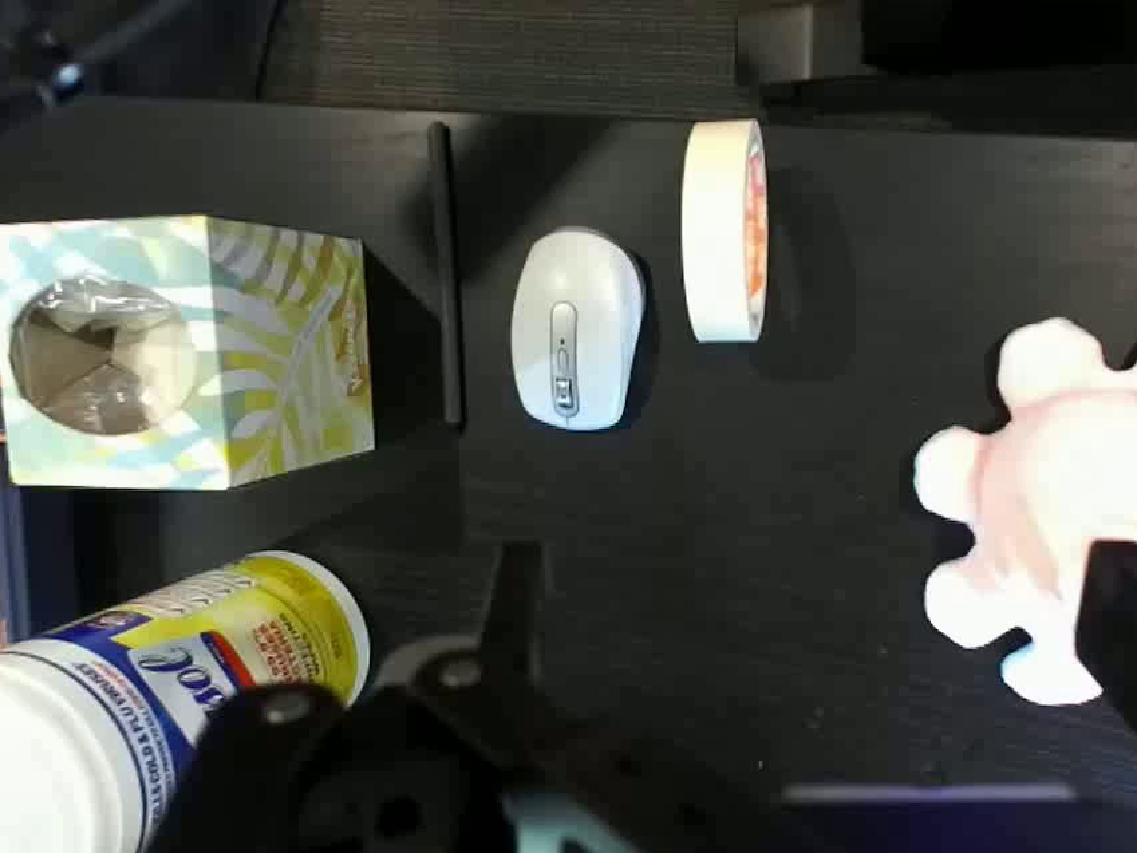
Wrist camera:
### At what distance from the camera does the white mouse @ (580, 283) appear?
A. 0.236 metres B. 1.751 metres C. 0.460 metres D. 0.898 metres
C. 0.460 metres

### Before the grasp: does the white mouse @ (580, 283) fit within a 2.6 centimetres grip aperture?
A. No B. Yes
A. No

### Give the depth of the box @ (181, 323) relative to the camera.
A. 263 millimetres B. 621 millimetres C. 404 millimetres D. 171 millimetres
C. 404 millimetres

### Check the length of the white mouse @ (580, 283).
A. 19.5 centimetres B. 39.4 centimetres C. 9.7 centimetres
C. 9.7 centimetres

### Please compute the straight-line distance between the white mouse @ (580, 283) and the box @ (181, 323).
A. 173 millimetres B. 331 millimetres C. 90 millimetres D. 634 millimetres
A. 173 millimetres

